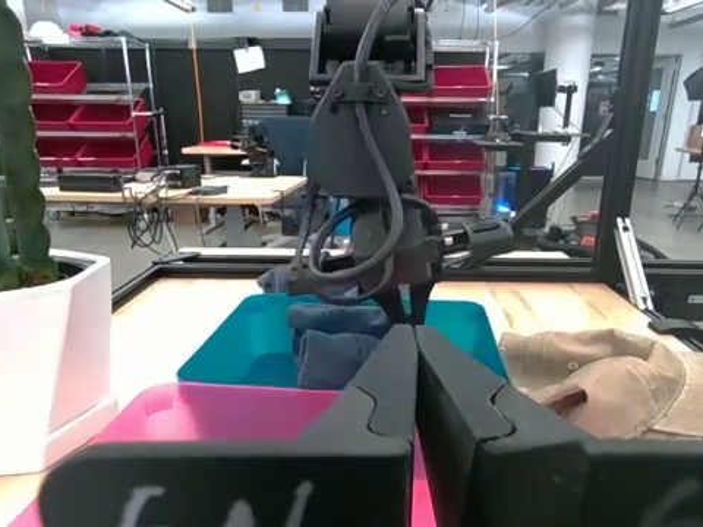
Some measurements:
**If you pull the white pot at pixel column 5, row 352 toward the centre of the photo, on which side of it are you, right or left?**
right

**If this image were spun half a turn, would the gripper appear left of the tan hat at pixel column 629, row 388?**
no

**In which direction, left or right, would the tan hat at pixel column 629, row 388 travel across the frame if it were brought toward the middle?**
left

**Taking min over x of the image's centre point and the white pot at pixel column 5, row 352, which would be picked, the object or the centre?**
the object

